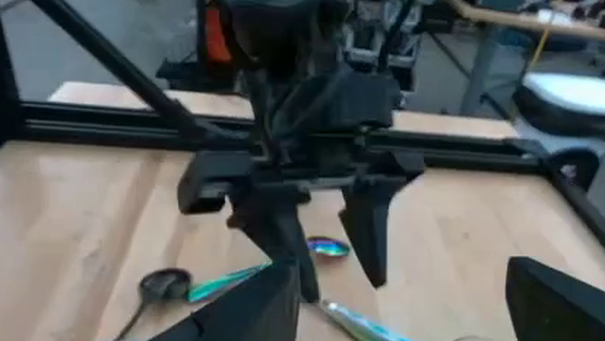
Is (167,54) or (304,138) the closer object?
(304,138)

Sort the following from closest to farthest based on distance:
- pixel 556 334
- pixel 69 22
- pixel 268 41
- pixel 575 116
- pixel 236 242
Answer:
pixel 556 334 < pixel 268 41 < pixel 236 242 < pixel 69 22 < pixel 575 116

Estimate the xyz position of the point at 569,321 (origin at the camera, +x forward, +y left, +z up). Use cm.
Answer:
(7.4, -4.5, -2.5)

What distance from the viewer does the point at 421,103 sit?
2861mm

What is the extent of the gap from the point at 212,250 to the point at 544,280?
16.61 inches

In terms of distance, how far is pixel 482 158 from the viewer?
0.67 metres

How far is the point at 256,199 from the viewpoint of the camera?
29.5cm

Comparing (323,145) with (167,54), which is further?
(167,54)

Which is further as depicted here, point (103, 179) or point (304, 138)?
point (103, 179)

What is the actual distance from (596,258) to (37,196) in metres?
0.63

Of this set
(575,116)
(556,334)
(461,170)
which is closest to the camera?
(556,334)

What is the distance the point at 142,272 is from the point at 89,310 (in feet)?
0.18

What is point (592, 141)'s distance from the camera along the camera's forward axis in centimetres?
175.5

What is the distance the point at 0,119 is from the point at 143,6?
3.45 meters

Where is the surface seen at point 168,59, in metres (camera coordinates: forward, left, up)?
(2.743, 0.729, 0.612)

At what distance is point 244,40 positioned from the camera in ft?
1.03

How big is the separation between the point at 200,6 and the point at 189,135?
2.03 meters

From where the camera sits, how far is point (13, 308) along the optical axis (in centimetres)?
40.2

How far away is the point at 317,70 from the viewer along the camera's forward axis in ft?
0.99

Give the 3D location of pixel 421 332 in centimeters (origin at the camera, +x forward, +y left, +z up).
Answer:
(40.9, -10.7, -14.6)

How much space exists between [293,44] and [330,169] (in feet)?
0.28

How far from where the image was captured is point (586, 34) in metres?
2.05

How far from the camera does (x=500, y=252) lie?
515 mm
